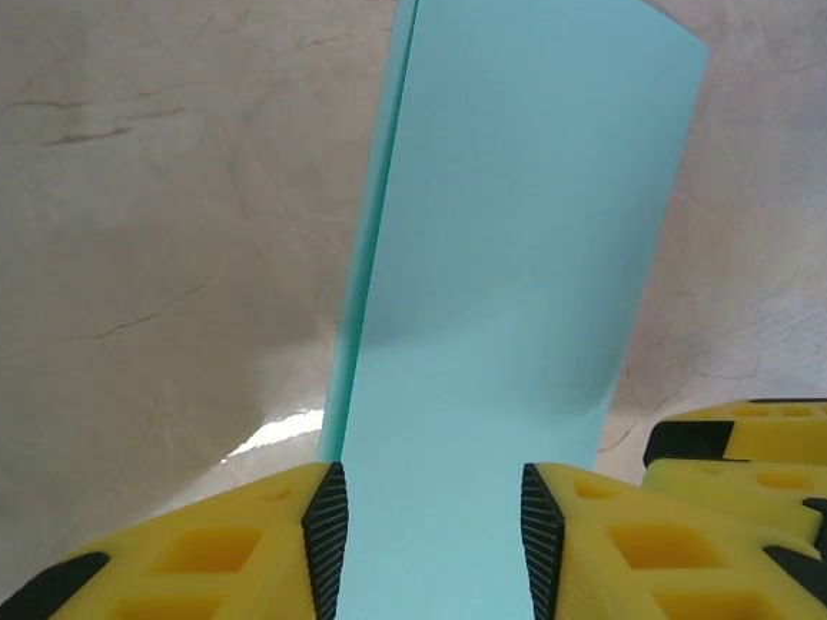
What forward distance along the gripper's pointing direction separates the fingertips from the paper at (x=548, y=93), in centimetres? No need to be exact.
6 centimetres

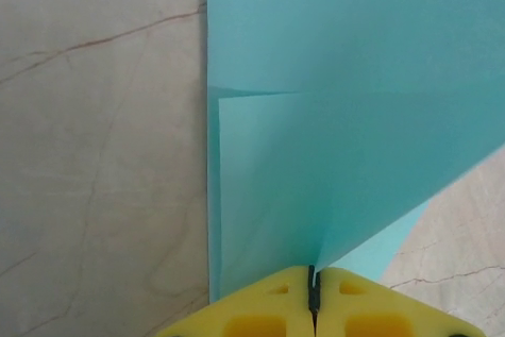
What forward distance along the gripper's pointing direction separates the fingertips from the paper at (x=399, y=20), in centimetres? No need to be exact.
4 centimetres

